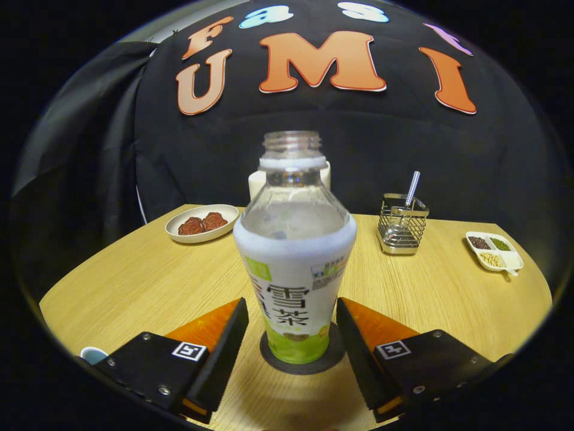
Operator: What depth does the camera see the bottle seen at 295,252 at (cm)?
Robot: Looks like 7.0 centimetres.
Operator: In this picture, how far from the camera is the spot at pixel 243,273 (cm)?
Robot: It's 27.2 centimetres away.
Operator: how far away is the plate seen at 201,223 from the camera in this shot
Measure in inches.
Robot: About 17.1 inches from the camera.
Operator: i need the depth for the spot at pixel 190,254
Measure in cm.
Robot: Looks like 33.2 centimetres.
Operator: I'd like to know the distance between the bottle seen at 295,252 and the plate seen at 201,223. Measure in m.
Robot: Best guess: 0.417 metres.
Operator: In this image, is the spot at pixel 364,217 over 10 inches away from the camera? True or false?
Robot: True
